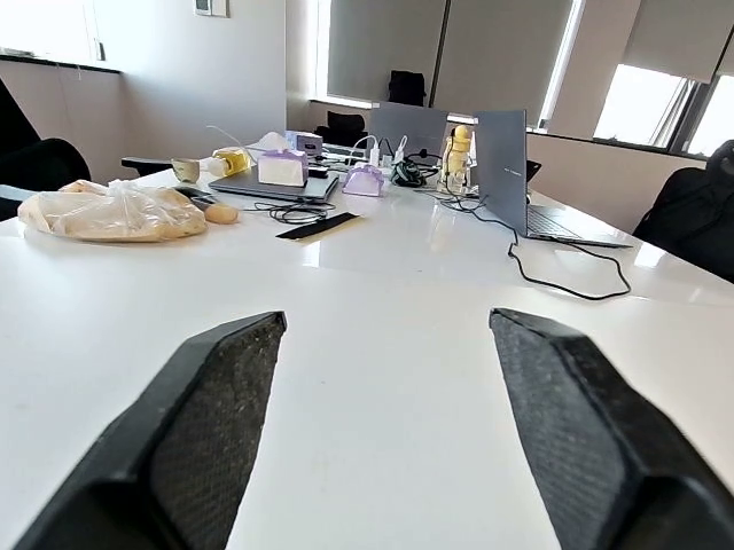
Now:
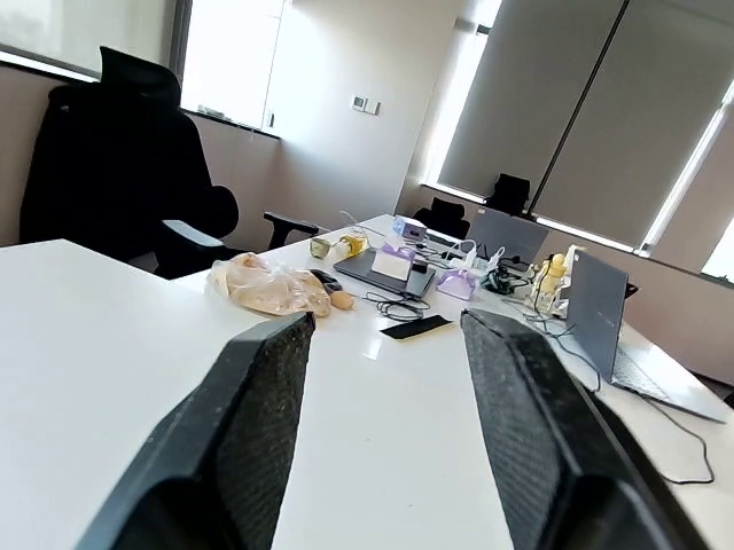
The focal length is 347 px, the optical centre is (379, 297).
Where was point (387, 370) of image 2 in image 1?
[287, 269]
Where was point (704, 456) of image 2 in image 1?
[619, 273]
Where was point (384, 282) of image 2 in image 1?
[277, 191]
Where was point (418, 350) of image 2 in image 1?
[325, 247]
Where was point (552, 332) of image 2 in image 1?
[467, 208]
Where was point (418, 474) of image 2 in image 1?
[333, 354]
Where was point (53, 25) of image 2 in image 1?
out of view
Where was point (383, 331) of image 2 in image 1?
[280, 236]
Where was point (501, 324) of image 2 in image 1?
on the gripper
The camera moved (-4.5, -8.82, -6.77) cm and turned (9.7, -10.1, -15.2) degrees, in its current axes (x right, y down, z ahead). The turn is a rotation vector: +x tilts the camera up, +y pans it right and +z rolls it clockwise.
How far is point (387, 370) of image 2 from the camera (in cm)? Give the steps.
In image 1: (287, 269)
Lens distortion: small
Without the rotation = (287, 269) rotated by (-9.7, 10.1, 15.2) degrees = (352, 313)
Parallax in y = 313 - 370 = -57 px
Pixels from centre = 313 - 297 = 16 px
Depth = (focal length × move down - pixels from centre × move ahead) / parallax = (347 × (-8.82) - 16 × (-6.77)) / (-57) = (-3060.54 - (-108.32)) / (-57) = -2952.22 / (-57) = 51.8 cm
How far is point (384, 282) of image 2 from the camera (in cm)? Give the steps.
In image 1: (277, 191)
Lens distortion: small
Without the rotation = (277, 191) rotated by (-9.7, 10.1, 15.2) degrees = (364, 241)
Parallax in y = 241 - 282 = -41 px
Pixels from centre = 241 - 297 = -56 px
Depth = (focal length × move down - pixels from centre × move ahead) / parallax = (347 × (-8.82) - (-56) × (-6.77)) / (-41) = (-3060.54 - 379.12) / (-41) = -3439.66 / (-41) = 83.9 cm
